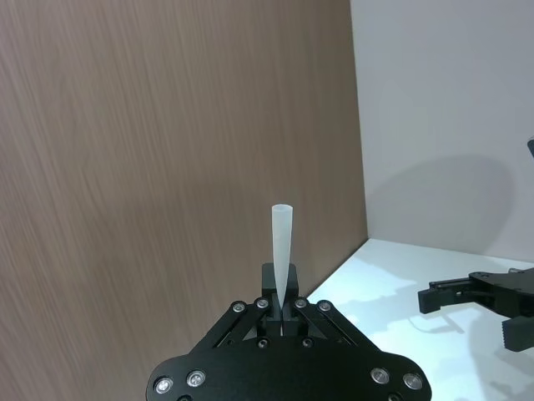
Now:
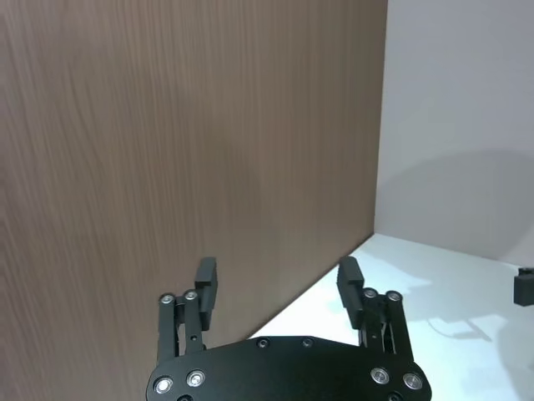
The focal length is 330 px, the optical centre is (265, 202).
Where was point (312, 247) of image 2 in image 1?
[304, 261]
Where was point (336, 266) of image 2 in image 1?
[331, 275]
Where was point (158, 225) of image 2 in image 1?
[161, 266]
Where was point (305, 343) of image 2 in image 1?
on the gripper
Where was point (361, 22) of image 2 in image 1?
[327, 56]
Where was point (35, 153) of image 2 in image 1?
[61, 230]
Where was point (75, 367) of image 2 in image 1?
[107, 384]
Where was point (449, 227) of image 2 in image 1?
[434, 228]
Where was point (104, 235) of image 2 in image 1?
[118, 280]
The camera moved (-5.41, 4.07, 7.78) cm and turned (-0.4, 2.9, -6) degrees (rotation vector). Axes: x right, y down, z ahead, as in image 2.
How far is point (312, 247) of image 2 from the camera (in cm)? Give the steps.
Match in image 1: (304, 261)
Lens distortion: small
Without the rotation = (304, 261) rotated by (0.4, -2.9, 6) degrees = (281, 261)
Shift in x = 281 - 312 = -31 px
Pixels from centre = 281 - 265 = 16 px
Depth = (focal length · move right - pixels from centre · move ahead) / shift = (330 · (-5.41) - 16 · 7.78) / (-31) = (-1785.3 - 124.48) / (-31) = -1909.78 / (-31) = 61.6 cm
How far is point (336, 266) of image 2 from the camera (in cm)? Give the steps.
Match in image 1: (331, 275)
Lens distortion: small
Without the rotation = (331, 275) rotated by (0.4, -2.9, 6) degrees = (306, 278)
Shift in x = 306 - 336 = -30 px
Pixels from centre = 306 - 265 = 41 px
Depth = (focal length · move right - pixels from centre · move ahead) / shift = (330 · (-5.41) - 41 · 7.78) / (-30) = (-1785.3 - 318.98) / (-30) = -2104.28 / (-30) = 70.1 cm
